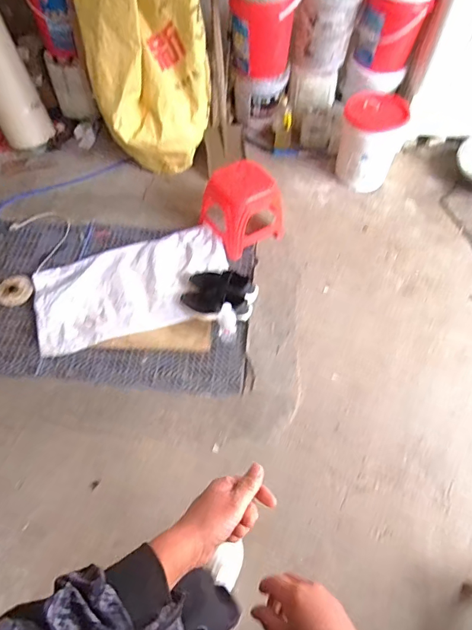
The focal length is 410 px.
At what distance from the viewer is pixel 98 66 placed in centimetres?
174.8

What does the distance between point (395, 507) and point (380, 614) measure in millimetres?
318

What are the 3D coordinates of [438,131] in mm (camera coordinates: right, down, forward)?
(1097, -995, 2221)

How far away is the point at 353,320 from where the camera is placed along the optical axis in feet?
5.82

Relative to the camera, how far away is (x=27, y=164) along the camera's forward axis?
88.78 inches

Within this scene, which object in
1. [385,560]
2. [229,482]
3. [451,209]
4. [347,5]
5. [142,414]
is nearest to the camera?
[229,482]

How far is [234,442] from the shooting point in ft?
4.95

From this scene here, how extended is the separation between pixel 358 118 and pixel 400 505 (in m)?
1.70

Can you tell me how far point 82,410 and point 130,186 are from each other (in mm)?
1165

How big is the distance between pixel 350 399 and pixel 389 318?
0.42 m

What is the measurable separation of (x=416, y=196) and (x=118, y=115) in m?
1.52

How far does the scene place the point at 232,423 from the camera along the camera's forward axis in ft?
5.06

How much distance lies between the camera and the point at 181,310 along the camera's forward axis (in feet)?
5.78

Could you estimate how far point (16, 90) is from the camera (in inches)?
83.01

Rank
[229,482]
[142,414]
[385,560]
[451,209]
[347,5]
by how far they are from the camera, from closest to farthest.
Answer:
1. [229,482]
2. [385,560]
3. [142,414]
4. [347,5]
5. [451,209]

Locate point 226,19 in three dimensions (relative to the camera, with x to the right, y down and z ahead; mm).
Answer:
(-42, -1350, 1876)

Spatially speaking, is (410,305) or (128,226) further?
(128,226)

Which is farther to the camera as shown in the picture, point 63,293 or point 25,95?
point 25,95

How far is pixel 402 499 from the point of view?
1.42 metres

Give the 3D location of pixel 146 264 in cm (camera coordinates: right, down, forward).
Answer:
(-40.6, -22.8, 186.4)

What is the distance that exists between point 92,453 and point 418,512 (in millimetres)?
1167

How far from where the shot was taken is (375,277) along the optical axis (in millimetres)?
1875

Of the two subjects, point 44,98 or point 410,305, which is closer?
point 410,305
